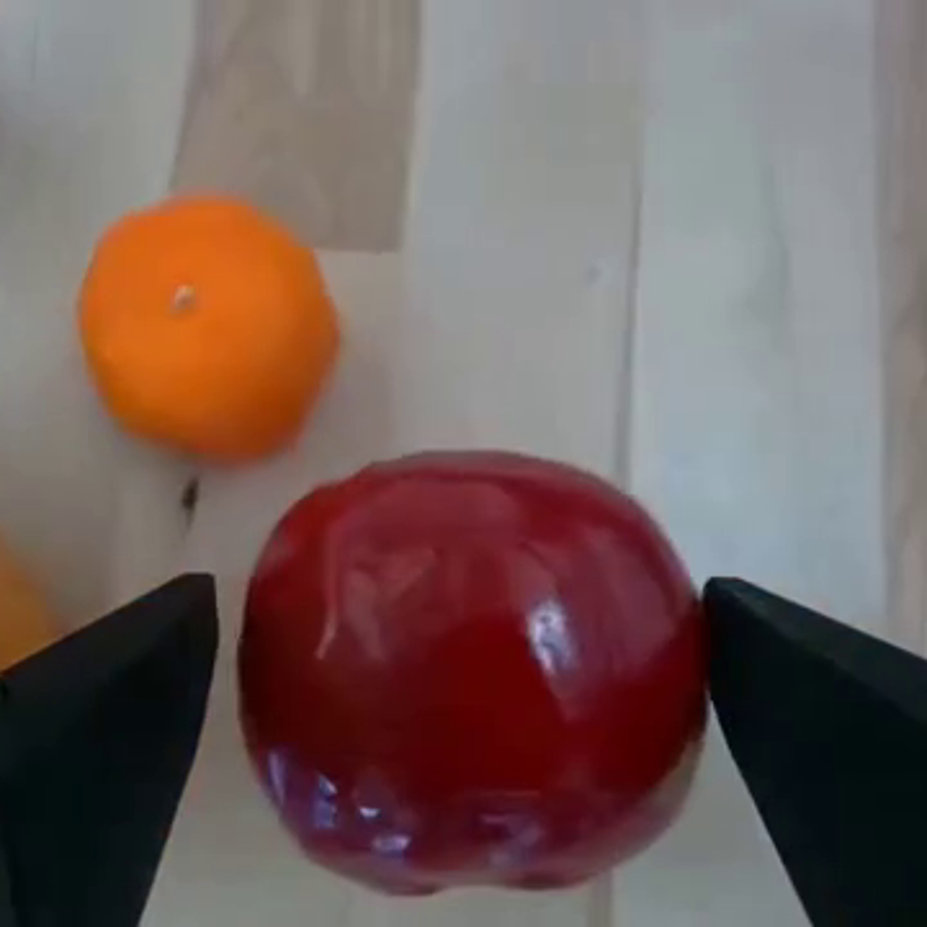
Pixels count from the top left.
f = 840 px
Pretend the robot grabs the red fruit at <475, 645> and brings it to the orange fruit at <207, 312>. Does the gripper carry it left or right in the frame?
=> left
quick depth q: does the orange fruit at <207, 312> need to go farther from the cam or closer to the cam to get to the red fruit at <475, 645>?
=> closer
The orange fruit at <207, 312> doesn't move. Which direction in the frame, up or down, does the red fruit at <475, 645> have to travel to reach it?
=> up
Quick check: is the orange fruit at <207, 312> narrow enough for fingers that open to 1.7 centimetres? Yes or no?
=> no
